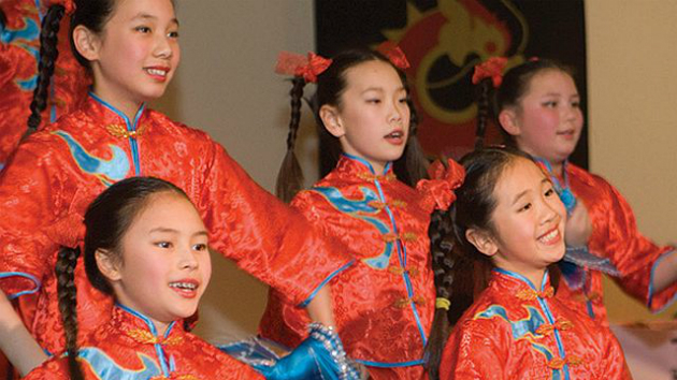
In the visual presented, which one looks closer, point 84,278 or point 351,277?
point 84,278

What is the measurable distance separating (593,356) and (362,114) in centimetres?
155

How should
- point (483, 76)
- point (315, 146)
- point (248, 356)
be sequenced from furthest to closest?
point (315, 146), point (483, 76), point (248, 356)

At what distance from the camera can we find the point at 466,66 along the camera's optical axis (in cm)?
950

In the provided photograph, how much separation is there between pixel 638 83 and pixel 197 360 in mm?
5311

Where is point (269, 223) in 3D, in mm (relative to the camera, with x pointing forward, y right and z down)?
(5827, -168, 82)

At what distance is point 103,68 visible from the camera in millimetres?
5748

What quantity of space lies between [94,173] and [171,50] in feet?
1.34

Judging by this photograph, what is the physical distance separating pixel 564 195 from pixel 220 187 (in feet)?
5.19

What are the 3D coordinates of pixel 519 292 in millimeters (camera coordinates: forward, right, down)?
(5548, 417, 237)

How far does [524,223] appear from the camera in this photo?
18.3ft

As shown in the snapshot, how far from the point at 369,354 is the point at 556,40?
3.40 m

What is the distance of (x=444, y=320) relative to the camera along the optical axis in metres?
5.71

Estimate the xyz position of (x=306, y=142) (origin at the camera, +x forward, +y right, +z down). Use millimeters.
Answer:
(9401, -124, -187)

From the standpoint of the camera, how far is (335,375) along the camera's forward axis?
4832 millimetres

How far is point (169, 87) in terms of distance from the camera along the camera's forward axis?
28.3 feet

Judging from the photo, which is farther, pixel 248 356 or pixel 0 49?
pixel 0 49

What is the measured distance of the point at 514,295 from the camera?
18.2 feet

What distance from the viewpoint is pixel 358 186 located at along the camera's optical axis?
6.79 meters

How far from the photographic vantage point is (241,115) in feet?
29.5

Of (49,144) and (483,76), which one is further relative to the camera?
(483,76)

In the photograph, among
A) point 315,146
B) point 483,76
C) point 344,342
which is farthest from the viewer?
point 315,146

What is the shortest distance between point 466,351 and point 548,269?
3.72 ft
